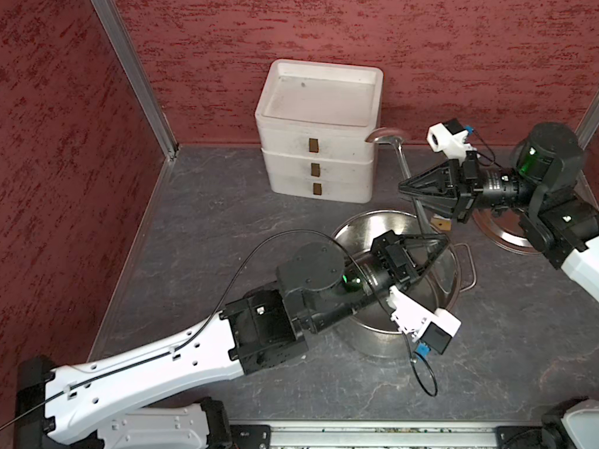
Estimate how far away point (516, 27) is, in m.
0.98
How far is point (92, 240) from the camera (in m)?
0.91
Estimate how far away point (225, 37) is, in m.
1.00
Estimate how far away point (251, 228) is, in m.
1.06
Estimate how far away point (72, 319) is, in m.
0.85
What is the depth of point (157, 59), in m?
1.05
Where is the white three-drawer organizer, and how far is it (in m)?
(316, 122), 0.936 m
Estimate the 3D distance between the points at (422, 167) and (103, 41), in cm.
84.0
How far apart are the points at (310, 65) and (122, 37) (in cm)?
43.3
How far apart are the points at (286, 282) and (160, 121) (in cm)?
92.3
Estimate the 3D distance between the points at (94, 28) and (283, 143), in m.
0.47
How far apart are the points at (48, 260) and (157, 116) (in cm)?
50.1
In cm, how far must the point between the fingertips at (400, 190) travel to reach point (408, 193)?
1.7
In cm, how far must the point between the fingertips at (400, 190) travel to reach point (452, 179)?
7.3
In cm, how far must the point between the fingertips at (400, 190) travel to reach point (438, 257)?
10.7
